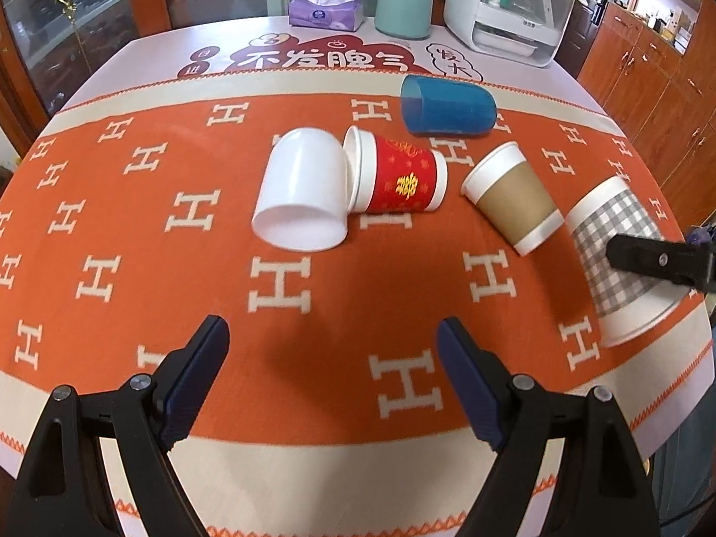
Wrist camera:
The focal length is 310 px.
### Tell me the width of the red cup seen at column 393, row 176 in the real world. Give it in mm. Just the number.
55

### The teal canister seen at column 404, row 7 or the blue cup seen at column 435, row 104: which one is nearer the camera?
blue cup

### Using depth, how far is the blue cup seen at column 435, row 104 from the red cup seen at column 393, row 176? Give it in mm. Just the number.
132

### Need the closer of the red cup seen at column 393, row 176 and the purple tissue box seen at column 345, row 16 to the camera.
red cup

